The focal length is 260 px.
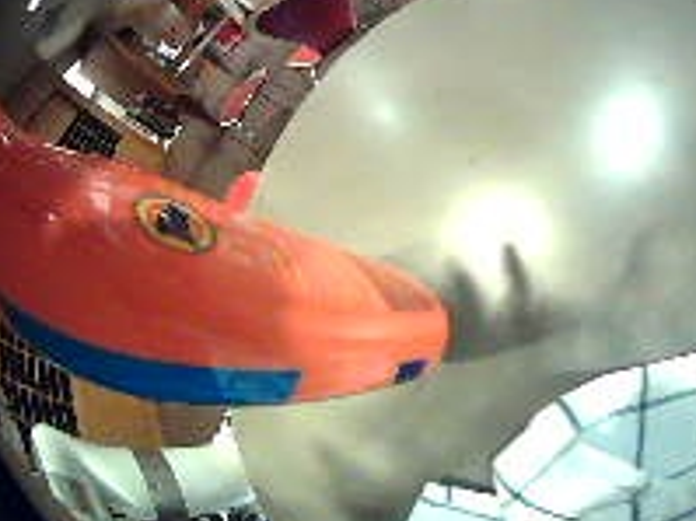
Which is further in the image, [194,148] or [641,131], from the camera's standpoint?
[194,148]

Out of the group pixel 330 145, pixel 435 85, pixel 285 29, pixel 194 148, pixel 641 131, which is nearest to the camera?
pixel 641 131

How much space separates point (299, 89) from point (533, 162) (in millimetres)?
2359

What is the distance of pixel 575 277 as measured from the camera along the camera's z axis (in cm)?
11.9

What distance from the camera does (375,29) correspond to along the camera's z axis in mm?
319

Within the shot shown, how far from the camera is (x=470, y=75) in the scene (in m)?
0.196

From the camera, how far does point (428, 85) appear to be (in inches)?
8.77

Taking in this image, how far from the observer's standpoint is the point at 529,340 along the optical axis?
0.129m

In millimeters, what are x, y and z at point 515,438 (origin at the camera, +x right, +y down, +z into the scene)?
(89, 111, 120)

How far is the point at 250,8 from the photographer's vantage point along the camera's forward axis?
370.7 cm

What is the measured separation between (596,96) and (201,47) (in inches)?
141.43

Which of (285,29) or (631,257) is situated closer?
(631,257)

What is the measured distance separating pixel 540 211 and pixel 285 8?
1.295 meters

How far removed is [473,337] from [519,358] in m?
0.031

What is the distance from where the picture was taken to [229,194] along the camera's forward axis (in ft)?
3.554

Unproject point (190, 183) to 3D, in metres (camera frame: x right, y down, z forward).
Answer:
(-1.781, -0.764, 2.717)

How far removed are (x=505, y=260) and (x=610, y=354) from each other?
8.8 centimetres

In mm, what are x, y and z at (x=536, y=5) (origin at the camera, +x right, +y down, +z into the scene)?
(209, -306, 165)

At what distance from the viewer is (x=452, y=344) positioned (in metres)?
0.156

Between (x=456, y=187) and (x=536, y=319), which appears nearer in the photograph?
(x=536, y=319)

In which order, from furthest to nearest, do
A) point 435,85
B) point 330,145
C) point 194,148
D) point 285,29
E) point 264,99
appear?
point 194,148 → point 264,99 → point 285,29 → point 330,145 → point 435,85

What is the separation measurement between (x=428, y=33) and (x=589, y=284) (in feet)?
1.119

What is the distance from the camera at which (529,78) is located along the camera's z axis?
159mm
